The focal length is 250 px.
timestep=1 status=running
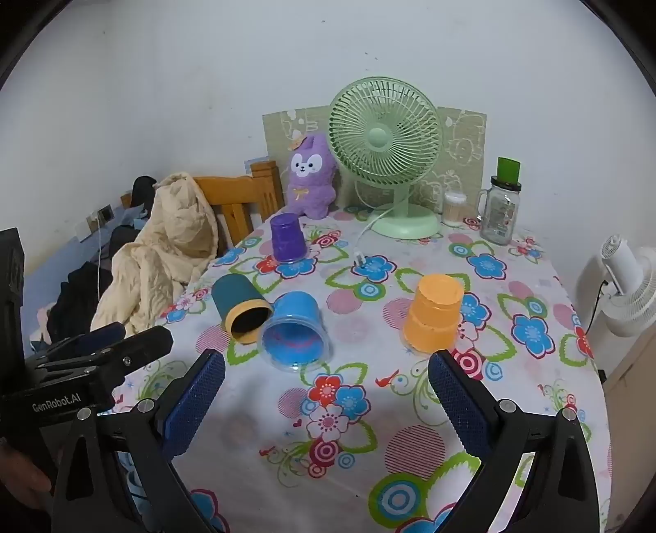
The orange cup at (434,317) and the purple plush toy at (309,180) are 462 mm apart.
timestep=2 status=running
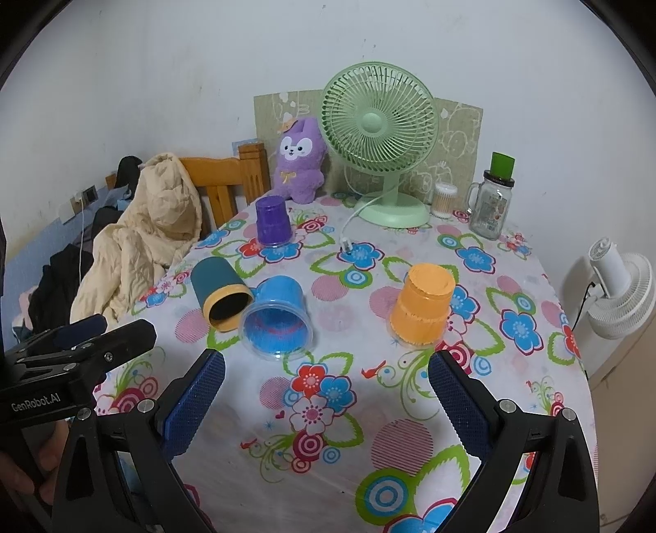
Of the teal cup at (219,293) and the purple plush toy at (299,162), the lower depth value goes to the teal cup.
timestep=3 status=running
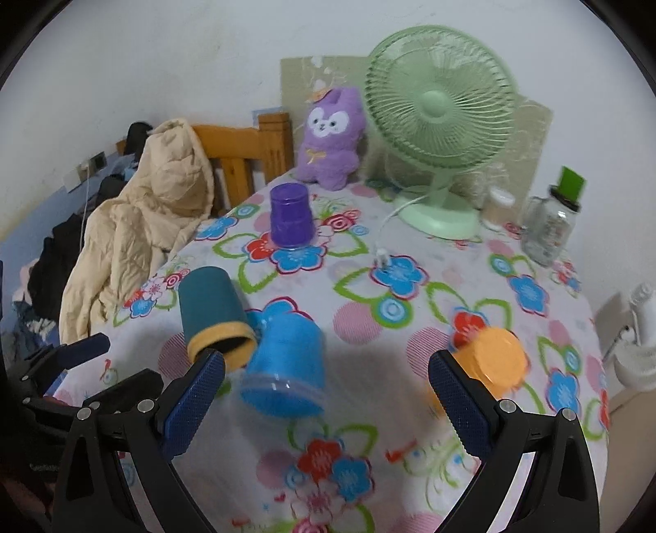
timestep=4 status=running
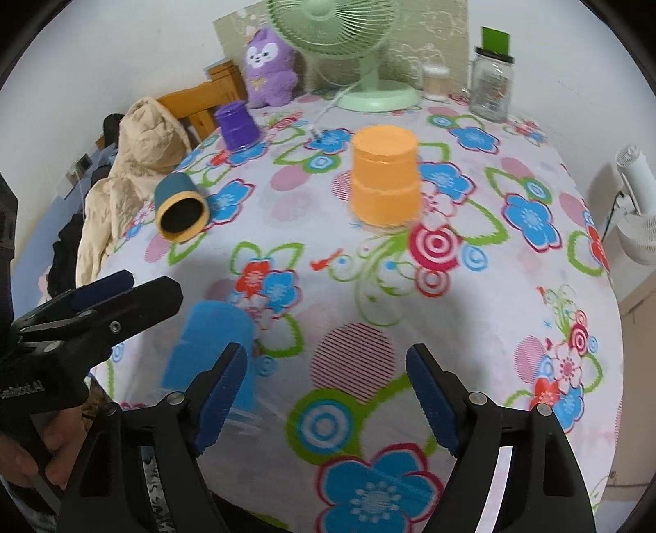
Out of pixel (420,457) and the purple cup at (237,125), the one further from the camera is the purple cup at (237,125).
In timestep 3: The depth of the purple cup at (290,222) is 325 mm.
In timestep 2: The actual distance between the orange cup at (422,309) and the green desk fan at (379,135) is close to 290 mm.
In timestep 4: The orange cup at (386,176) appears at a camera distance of 175 mm.
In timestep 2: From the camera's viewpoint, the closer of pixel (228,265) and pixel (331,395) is pixel (331,395).
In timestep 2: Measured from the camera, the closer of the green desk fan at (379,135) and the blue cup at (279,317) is the blue cup.
